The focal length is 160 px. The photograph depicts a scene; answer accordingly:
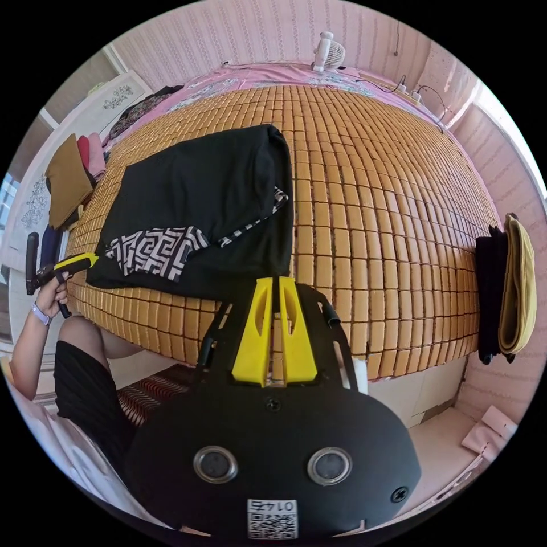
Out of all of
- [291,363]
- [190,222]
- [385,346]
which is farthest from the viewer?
[190,222]

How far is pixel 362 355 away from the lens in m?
0.165

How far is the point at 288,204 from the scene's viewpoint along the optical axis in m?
0.197

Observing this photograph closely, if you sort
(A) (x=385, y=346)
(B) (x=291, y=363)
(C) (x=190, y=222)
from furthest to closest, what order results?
(C) (x=190, y=222) > (A) (x=385, y=346) > (B) (x=291, y=363)

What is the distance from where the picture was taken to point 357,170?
8.03 inches

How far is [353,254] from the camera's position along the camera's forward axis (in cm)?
18.5

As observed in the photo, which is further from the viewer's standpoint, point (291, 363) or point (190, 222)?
point (190, 222)

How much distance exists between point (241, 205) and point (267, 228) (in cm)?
5.1

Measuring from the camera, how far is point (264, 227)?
0.646 ft

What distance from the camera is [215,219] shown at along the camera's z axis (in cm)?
20.2

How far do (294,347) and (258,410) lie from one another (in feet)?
0.107

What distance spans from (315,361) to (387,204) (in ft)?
0.828

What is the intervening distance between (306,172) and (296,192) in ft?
0.139

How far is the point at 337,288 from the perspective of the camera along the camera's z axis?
18.2 cm

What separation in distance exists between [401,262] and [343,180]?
0.148 meters

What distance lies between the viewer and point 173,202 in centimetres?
21.1

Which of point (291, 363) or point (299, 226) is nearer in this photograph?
point (291, 363)

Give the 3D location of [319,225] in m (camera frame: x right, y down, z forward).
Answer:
(0.059, -0.070, 0.194)

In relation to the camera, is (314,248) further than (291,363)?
Yes

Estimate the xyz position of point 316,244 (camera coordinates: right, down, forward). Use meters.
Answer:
(0.053, -0.044, 0.191)

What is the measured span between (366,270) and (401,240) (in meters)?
0.082

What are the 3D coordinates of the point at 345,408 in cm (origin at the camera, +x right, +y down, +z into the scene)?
(2.5, 4.4, 4.1)

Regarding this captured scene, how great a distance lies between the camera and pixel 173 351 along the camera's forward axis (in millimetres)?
184
